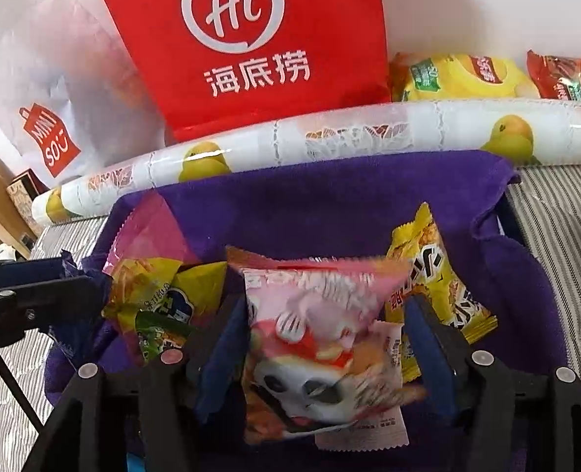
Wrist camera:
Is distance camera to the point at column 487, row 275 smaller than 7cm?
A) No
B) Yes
A
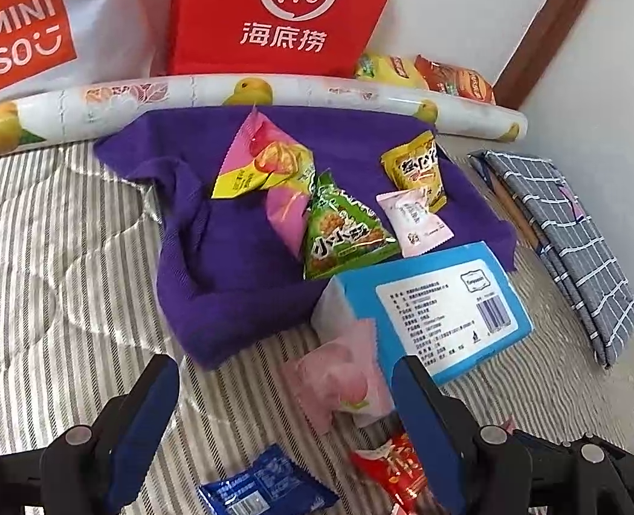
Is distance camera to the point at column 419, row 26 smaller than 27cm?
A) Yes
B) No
B
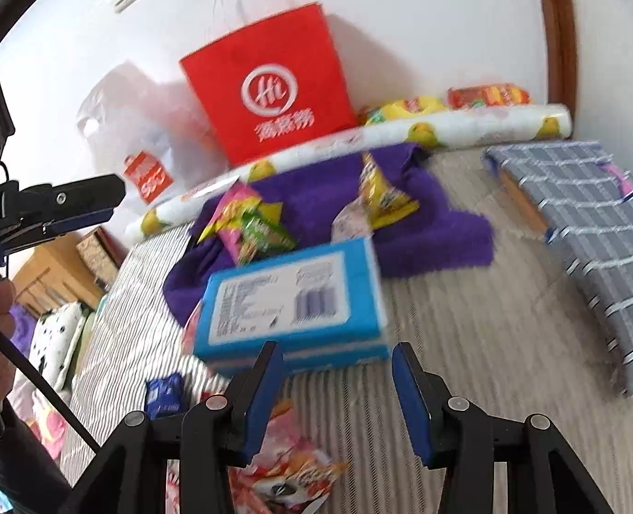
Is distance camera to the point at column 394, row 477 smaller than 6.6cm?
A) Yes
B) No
B
